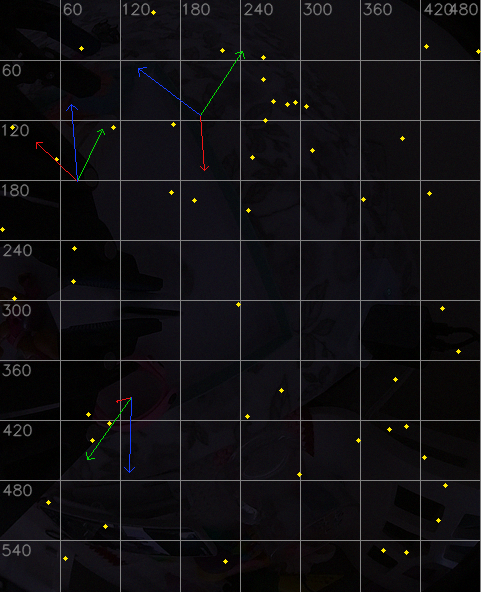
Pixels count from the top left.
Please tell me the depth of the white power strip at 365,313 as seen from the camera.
Around 208 mm
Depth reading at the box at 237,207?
Around 162 mm
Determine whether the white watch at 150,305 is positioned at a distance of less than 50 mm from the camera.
Nope
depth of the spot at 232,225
Around 178 mm
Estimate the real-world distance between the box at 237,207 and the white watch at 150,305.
Around 96 mm
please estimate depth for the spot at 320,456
Around 221 mm
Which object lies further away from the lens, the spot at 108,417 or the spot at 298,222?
The spot at 298,222
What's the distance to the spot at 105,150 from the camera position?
Around 141 mm
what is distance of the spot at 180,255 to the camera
Around 165 mm
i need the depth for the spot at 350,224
Around 245 mm
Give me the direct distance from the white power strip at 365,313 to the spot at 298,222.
Around 109 mm
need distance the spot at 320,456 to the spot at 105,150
Around 376 mm
